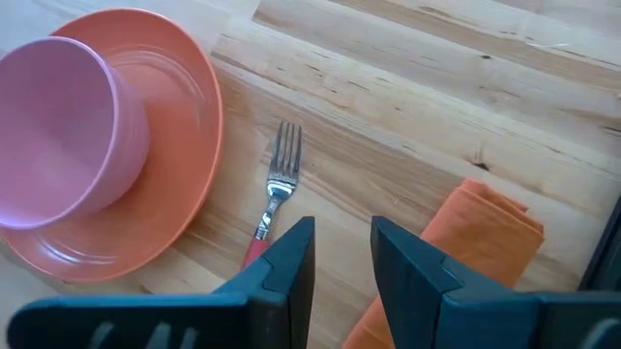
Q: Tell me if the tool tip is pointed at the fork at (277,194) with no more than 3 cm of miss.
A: no
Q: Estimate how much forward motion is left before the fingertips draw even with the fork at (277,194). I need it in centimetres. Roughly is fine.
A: 16 cm
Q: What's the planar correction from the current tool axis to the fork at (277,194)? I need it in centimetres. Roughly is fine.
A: left: 4 cm, down: 6 cm
